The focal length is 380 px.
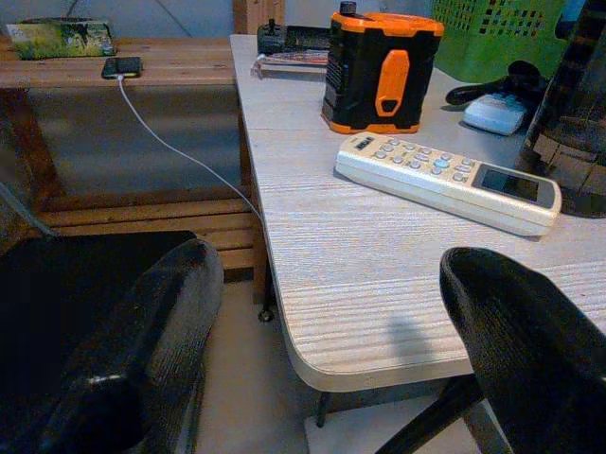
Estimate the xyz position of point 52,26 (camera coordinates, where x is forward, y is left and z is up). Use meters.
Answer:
(0.740, 0.483, 0.380)

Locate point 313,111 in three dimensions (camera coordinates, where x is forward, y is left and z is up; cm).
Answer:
(37.1, -1.0, 10.8)

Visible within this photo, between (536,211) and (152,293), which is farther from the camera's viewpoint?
(536,211)

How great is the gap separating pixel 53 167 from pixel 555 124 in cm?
130.4

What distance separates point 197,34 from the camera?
3.410 feet

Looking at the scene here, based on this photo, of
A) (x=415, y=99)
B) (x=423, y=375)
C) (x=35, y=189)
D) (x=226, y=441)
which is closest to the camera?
(x=423, y=375)

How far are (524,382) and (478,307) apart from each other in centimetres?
1.7

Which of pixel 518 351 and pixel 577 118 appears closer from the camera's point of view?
pixel 518 351

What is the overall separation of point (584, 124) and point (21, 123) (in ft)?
4.12

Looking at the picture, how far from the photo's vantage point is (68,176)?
3.885 ft

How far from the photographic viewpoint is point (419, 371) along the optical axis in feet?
0.49

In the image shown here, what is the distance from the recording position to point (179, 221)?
43.18 inches

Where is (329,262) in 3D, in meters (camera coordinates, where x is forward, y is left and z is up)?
(0.194, -0.013, -0.020)

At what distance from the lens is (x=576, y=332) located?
2.43 inches

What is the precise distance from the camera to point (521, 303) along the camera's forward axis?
7.0cm

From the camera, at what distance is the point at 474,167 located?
0.24m

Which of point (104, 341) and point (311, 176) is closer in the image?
point (104, 341)

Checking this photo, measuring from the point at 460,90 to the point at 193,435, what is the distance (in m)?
0.79

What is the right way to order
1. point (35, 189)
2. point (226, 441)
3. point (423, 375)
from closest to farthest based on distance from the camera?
point (423, 375)
point (226, 441)
point (35, 189)

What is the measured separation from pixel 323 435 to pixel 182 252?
77.1cm

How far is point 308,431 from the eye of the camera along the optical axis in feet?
2.45

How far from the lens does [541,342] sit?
0.208 ft

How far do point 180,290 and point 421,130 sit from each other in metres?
0.32
